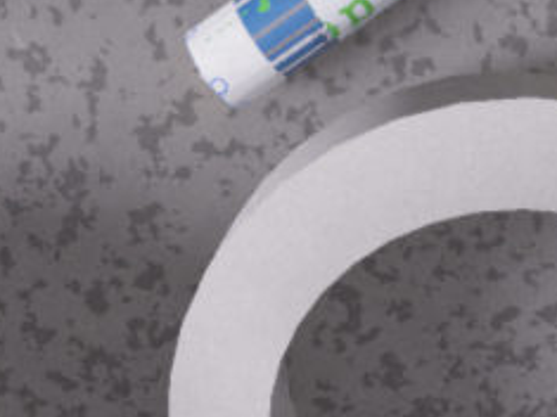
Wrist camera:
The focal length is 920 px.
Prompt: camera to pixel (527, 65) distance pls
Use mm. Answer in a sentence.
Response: I'd estimate 148mm.

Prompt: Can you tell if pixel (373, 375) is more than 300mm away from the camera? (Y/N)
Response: N

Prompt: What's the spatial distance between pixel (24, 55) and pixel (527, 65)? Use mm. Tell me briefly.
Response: Approximately 83mm.

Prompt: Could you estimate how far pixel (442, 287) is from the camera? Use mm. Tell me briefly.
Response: Somewhere near 161mm.

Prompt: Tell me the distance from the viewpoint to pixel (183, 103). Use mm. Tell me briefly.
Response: 157mm or so.

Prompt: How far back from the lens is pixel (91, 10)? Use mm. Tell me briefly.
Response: Depth: 155mm.

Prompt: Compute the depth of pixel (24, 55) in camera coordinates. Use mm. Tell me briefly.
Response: About 158mm from the camera.

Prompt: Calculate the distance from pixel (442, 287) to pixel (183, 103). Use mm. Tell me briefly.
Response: approx 55mm

